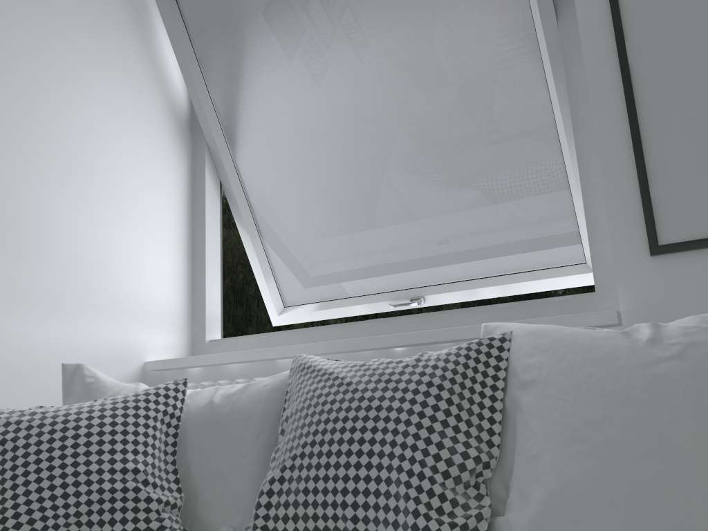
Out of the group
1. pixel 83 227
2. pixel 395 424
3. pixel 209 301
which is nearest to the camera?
pixel 395 424

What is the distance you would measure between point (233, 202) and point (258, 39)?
23.8 inches

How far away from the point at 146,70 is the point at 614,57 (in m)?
1.55

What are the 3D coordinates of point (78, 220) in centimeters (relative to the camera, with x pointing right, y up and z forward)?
(-83, 13, 184)

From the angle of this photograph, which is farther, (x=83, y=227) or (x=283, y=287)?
(x=283, y=287)

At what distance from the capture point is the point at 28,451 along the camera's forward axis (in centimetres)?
114

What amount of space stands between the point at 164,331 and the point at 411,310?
4524 millimetres

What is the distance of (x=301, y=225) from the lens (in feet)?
7.57

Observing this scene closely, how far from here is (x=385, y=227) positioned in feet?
7.11

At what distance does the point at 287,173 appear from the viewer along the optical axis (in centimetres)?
225

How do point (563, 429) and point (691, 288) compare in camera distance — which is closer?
point (563, 429)

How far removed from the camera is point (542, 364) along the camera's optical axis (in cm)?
102

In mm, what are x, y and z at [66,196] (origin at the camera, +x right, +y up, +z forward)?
(-853, 204, 1821)

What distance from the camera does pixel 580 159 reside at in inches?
63.2

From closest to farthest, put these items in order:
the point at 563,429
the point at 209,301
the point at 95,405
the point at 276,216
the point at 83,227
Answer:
the point at 563,429 → the point at 95,405 → the point at 83,227 → the point at 209,301 → the point at 276,216

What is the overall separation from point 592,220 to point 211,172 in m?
1.39

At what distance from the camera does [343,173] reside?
2159mm

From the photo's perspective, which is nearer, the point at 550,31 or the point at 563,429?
the point at 563,429

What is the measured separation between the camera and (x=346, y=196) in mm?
2187

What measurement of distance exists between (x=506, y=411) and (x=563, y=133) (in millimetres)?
1029

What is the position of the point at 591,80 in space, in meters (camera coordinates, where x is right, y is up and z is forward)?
(0.58, 0.45, 1.49)

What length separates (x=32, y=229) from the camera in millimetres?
1709

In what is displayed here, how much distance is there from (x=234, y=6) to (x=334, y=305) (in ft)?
3.68
